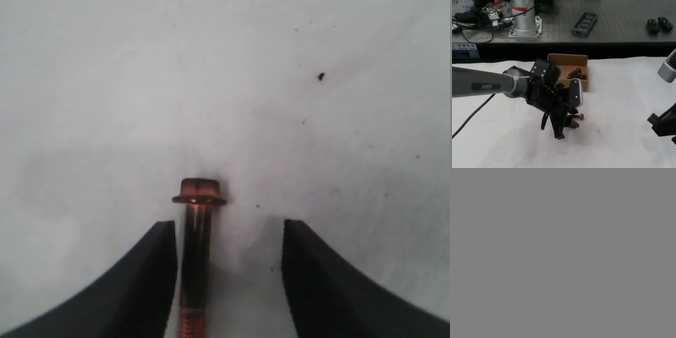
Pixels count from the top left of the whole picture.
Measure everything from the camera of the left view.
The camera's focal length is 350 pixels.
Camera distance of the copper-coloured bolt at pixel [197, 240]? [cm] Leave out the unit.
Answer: 13.0
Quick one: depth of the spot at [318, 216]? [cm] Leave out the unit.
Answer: 13.6
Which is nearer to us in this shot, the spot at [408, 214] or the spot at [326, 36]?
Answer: spot at [408, 214]
